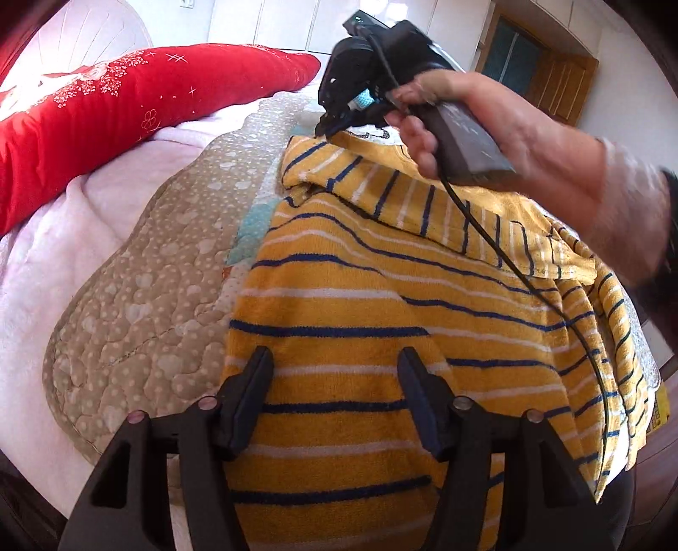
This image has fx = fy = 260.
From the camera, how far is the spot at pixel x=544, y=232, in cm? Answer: Approx. 29.1 cm.
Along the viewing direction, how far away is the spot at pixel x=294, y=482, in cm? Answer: Approx. 7.5 cm.
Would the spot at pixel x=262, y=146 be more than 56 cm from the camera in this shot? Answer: No.
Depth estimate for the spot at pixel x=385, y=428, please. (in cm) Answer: Approx. 9.9 cm.
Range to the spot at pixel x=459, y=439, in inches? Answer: Approx. 2.3 in.
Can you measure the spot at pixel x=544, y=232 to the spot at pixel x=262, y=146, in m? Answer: Approx. 0.415 m.
